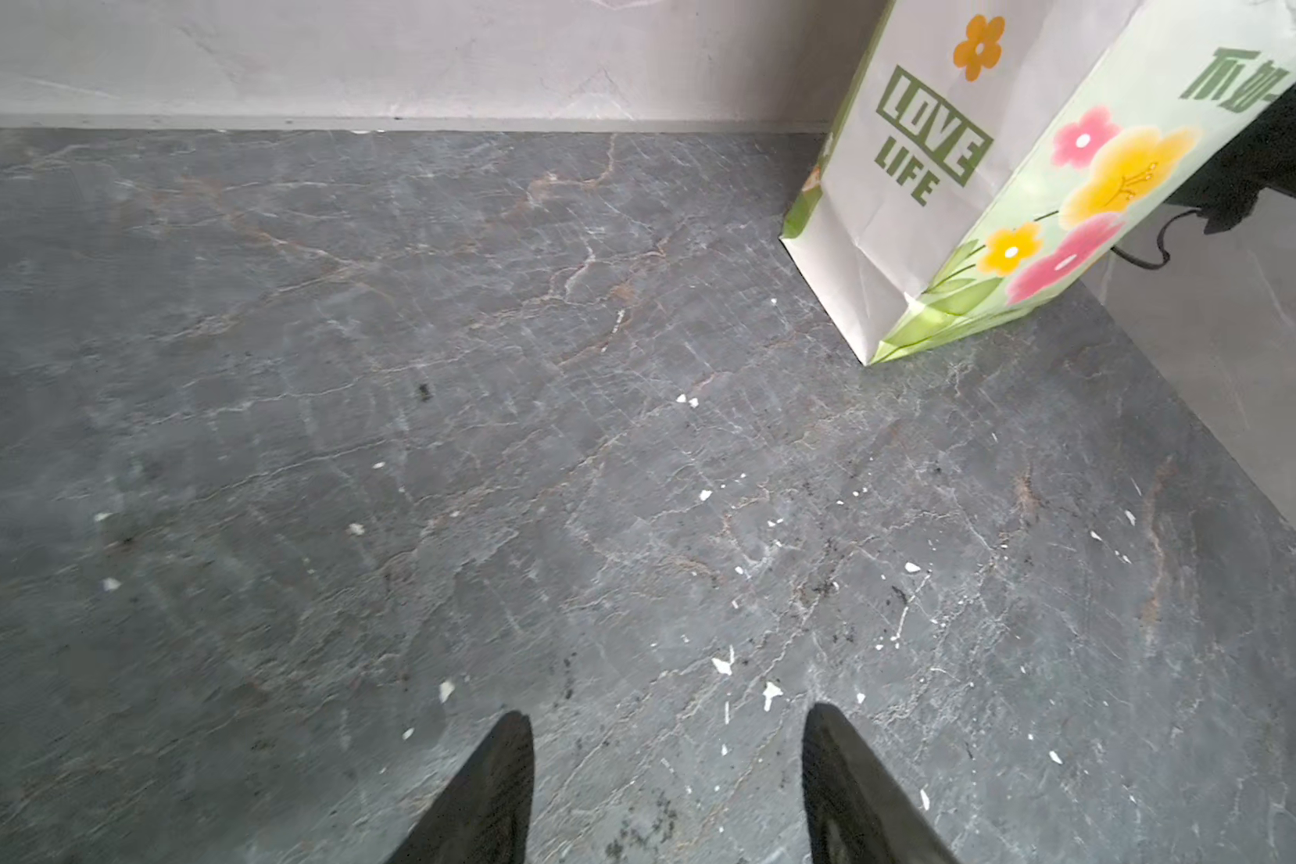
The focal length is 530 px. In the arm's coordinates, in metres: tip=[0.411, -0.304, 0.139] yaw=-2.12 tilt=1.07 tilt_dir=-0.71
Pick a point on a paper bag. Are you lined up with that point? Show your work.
Paper bag: pixel (1027, 119)
Spot straight below the gripper: (569, 782)
Offset right in the image ≈ 0.171 m
Offset up in the image ≈ 0.246 m
Image right, in the arm's axes = (cos(yaw), sin(yaw)) = (cos(-2.12), sin(-2.12)) = (-0.522, -0.853)
Image up, in the arm's axes = (-sin(yaw), cos(yaw)) = (0.853, -0.522)
Move = offset right × image right + offset up × image up = 0.171 × (-0.522, -0.853) + 0.246 × (0.853, -0.522) = (0.121, -0.274) m
New position = tip + move = (0.411, -0.304) + (0.121, -0.274) = (0.532, -0.578) m
Distance to move = √(0.121² + (-0.274)²) = 0.300 m
Lined up (within 0.02 m)? 0.300 ≥ 0.02, so no
